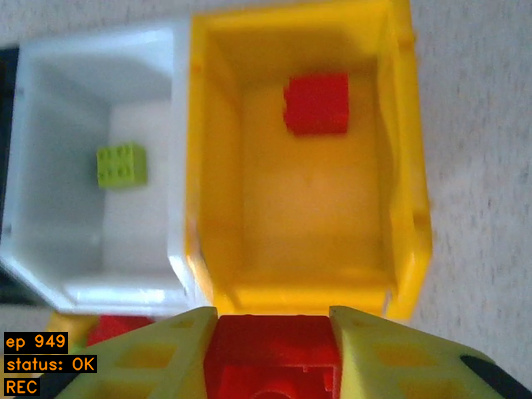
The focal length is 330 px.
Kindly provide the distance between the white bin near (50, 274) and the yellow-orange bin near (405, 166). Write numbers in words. Nine inches.
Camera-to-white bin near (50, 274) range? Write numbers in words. Nine inches.
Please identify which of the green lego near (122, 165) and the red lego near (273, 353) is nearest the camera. The red lego.
